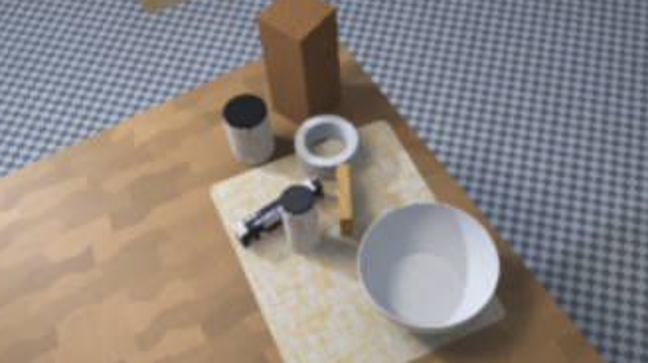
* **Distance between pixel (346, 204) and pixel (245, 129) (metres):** 0.203
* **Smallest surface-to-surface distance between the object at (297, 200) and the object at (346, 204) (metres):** 0.033
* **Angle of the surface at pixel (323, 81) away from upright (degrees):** 0
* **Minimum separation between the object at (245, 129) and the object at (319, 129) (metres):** 0.042
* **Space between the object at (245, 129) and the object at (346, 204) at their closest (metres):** 0.129
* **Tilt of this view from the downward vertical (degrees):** 33
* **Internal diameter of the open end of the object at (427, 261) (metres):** 0.201
